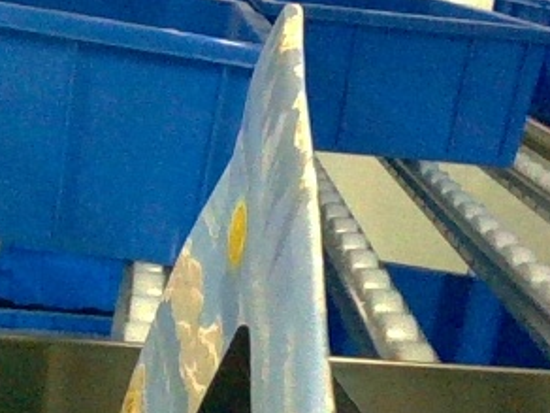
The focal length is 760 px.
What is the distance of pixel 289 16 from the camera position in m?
0.130

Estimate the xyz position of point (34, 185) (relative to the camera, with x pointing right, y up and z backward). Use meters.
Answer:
(-0.171, 0.015, -0.524)

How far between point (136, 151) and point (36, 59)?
0.303 ft

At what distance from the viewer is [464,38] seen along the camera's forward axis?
33.75 inches

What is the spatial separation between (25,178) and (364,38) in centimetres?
45.4

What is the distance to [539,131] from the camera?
3.660 ft

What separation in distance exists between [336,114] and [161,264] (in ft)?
1.260

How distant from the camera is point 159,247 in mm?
551

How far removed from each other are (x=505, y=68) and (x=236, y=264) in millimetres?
827

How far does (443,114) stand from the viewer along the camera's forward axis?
894 millimetres

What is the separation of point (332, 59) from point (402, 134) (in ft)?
0.417

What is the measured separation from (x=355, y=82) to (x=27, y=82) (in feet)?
1.487

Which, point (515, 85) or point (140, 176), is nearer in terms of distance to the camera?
point (140, 176)

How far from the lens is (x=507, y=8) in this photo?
1271 millimetres

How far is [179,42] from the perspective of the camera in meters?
0.482

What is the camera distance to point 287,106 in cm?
10.8

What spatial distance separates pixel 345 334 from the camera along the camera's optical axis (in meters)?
0.600

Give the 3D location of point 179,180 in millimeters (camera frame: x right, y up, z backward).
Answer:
(-67, 19, -531)

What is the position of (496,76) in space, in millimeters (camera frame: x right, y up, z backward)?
(252, 150, -883)

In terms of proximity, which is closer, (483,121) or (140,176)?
(140,176)
